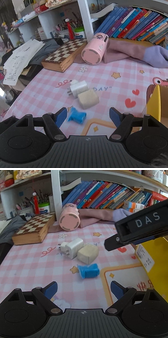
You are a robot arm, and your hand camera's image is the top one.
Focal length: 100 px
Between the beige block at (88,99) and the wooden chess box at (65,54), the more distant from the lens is the wooden chess box.
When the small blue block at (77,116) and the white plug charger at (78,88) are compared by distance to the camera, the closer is the small blue block.
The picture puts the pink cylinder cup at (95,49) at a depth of 13.8 inches.
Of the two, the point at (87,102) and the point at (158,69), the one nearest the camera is the point at (87,102).
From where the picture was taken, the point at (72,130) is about 9.5 inches away.
